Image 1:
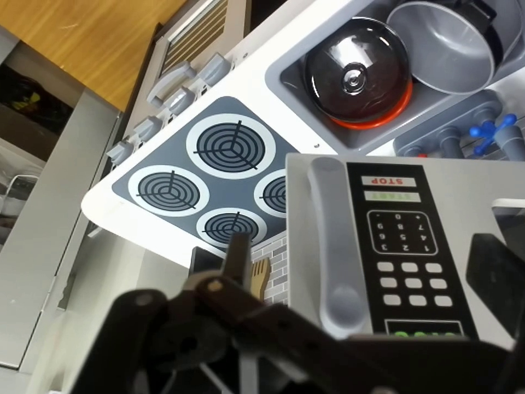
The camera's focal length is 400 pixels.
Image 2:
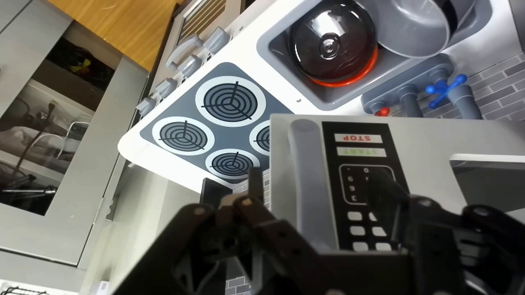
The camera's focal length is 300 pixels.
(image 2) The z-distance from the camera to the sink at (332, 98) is 50.4 cm.
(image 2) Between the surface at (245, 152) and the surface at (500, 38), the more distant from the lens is the surface at (245, 152).
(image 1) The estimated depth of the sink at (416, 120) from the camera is 48.9 cm.
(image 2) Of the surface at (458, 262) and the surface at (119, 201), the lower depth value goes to the surface at (458, 262).
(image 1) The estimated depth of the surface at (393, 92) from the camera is 47.7 cm.
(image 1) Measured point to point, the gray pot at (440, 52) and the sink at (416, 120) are 9.0 cm apart.
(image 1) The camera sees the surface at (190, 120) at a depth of 50.5 cm.
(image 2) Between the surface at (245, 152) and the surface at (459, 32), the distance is 40.2 cm.
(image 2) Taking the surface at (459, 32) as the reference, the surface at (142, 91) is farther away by 75.9 cm.
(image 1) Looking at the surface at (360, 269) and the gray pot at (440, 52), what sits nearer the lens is the surface at (360, 269).
